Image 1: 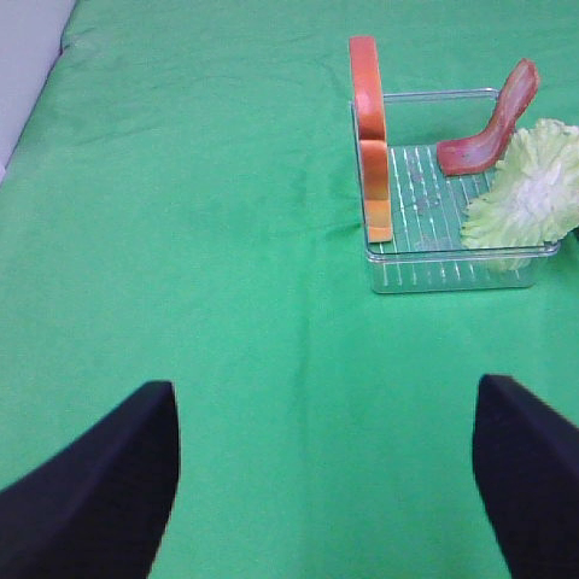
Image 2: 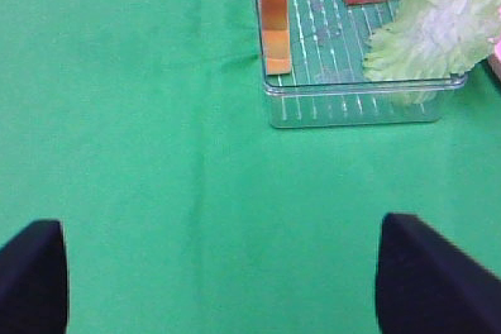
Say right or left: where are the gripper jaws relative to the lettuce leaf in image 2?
left
